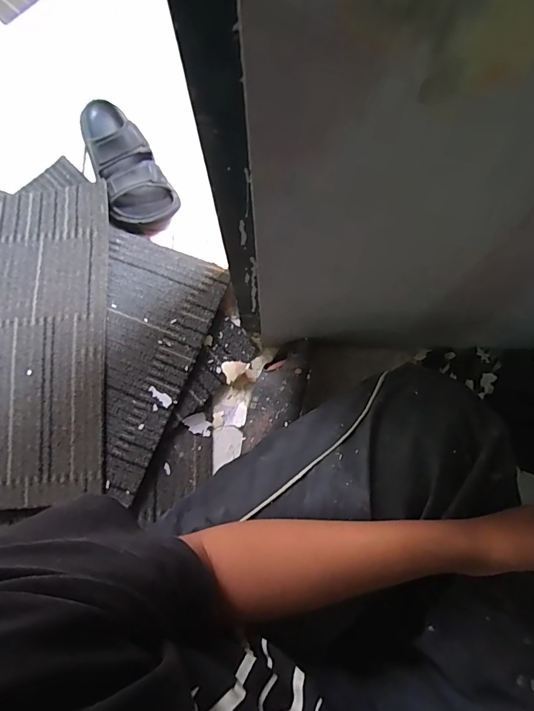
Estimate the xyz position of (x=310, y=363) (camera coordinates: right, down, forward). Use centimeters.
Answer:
(6.2, 1.1, 60.6)

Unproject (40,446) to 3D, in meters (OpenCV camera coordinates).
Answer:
(-0.320, 0.129, 0.597)

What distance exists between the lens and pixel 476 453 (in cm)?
40.2

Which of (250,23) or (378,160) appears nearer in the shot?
(250,23)

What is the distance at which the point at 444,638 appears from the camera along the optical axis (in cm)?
41.7

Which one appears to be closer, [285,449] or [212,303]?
[285,449]

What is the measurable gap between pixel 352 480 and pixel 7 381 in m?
0.509

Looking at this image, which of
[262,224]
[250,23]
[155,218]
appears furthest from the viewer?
[155,218]

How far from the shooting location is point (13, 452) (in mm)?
592

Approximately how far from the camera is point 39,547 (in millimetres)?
235

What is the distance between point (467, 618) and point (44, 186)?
0.840 m

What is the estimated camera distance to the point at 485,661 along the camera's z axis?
0.397 meters

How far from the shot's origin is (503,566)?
35.5cm

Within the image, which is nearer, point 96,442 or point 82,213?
point 96,442

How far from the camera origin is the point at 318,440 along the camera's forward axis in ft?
1.448

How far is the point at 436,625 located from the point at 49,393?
56.2cm

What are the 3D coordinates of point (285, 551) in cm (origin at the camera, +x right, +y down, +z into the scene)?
(1.7, 18.1, 38.9)

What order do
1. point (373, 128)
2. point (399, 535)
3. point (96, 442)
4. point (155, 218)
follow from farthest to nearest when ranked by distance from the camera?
point (155, 218) > point (96, 442) > point (399, 535) > point (373, 128)

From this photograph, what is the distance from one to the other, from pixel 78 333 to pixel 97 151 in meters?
0.303

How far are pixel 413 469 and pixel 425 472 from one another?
0.012 m

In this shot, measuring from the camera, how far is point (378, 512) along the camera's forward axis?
412 millimetres

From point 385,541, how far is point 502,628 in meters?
0.145

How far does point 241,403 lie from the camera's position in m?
0.645
